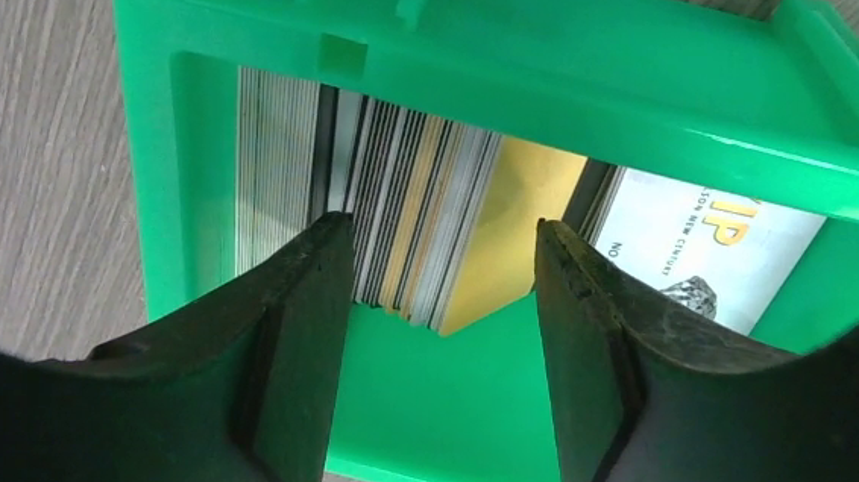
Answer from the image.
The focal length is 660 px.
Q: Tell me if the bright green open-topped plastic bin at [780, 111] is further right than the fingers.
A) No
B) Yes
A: B) Yes
